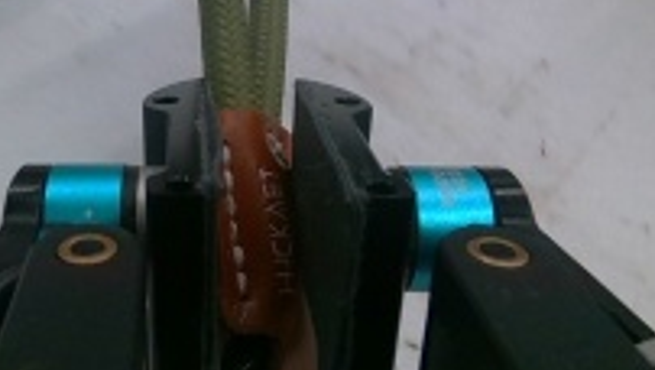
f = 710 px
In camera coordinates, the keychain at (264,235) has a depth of ten centimetres.
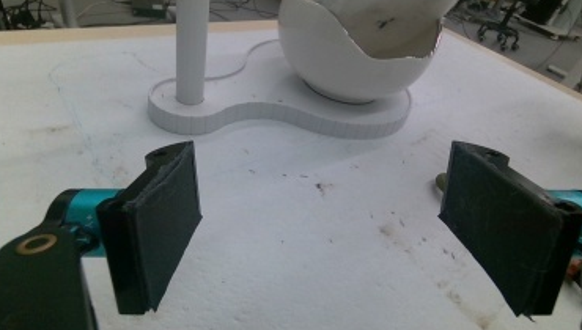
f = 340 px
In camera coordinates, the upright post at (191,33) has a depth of twenty-two centimetres.
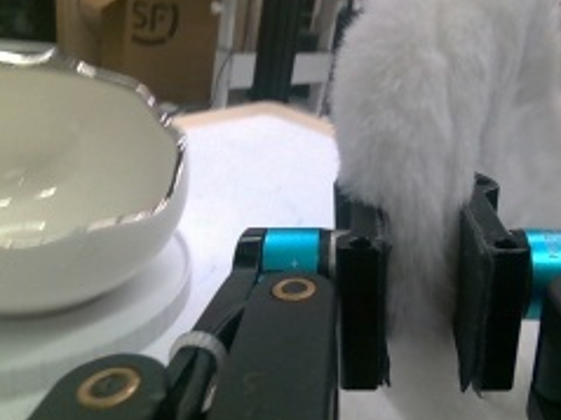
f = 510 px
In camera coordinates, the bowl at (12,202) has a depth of thirty centimetres.
